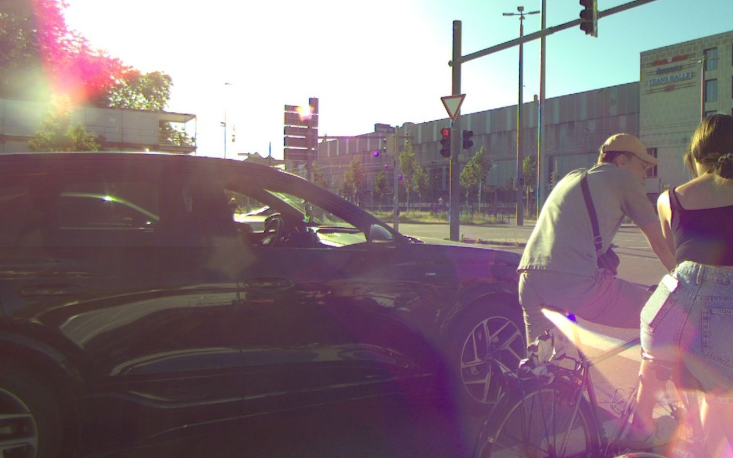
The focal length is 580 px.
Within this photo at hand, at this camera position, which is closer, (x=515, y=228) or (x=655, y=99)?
(x=515, y=228)

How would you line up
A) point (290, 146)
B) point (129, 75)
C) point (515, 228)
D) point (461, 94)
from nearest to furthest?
point (515, 228)
point (461, 94)
point (290, 146)
point (129, 75)

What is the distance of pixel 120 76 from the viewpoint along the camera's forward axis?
69.6 m

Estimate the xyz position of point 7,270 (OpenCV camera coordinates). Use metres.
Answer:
(-1.53, 0.17, 2.68)

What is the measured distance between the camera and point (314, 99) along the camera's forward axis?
33.5 metres

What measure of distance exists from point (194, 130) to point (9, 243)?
48.3 metres

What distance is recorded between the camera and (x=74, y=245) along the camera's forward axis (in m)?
2.91

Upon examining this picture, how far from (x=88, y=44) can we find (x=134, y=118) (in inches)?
453

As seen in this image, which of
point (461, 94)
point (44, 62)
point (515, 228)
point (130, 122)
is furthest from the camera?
point (44, 62)

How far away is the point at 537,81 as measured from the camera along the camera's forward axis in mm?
19074

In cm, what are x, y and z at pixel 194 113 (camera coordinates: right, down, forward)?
(-1402, -925, 4892)

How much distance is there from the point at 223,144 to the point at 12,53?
24.5 meters

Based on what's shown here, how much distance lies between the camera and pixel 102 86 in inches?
2658

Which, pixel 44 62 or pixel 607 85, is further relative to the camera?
pixel 607 85

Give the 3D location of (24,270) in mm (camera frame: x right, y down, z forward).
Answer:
(-1499, 171, 2743)

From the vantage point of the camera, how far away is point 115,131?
152 ft

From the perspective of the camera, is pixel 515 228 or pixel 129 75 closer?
pixel 515 228

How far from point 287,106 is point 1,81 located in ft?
98.0

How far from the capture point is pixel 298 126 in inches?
1312

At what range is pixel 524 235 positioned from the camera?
97.9 inches

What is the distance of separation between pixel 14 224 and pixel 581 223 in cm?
261

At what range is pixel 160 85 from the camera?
6600 centimetres

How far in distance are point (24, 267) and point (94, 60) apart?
58.6m
